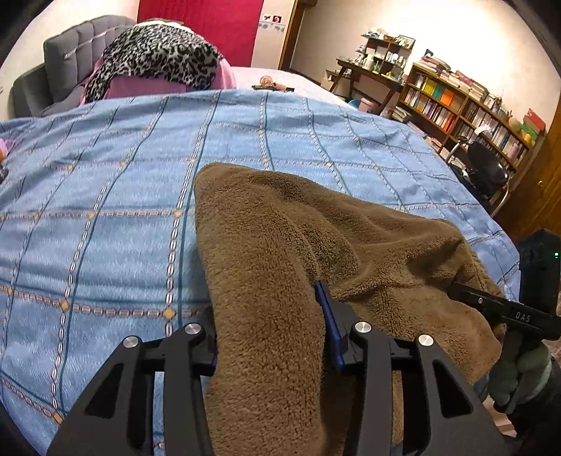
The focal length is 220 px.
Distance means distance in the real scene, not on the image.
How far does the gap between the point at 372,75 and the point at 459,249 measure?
304.3cm

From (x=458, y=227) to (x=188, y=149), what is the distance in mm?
611

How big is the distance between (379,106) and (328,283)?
3082 mm

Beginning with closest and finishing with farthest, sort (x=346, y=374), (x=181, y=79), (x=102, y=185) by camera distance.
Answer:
(x=346, y=374), (x=102, y=185), (x=181, y=79)

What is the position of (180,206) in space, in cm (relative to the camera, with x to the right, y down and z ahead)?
(-12.8, -3.2, 26.2)

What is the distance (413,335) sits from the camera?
0.342 feet

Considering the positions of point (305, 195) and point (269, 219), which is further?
point (305, 195)

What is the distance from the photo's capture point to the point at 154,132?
36.9 centimetres

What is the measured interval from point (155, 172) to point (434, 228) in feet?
1.239

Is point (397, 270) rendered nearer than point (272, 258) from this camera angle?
No

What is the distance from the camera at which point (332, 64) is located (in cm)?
308.7

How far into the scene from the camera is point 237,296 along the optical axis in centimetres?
8.6

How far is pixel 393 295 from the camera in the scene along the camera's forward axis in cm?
12.1

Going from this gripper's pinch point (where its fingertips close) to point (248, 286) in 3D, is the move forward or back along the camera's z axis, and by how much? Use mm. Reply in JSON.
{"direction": "back", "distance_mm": 41}

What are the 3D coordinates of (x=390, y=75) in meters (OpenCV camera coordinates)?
(1.548, -2.148, 2.107)

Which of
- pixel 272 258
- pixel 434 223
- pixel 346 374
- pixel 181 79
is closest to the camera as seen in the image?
pixel 346 374

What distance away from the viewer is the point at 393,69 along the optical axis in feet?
6.725

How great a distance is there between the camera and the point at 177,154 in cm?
33.6

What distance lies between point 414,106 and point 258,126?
2484 millimetres

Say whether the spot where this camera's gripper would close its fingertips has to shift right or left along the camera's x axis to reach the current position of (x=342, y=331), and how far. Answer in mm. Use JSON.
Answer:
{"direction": "right", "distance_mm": 25}

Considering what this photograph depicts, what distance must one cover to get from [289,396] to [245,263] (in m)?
0.061

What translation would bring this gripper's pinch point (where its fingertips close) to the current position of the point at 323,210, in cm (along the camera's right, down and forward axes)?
(3.3, -4.9, 2.2)

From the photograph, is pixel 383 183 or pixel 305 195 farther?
pixel 383 183

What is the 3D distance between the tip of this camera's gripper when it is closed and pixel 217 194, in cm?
7.2

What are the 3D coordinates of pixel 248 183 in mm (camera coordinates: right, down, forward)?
(-21, -33, 146)

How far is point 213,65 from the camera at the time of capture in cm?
70.4

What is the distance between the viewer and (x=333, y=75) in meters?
2.901
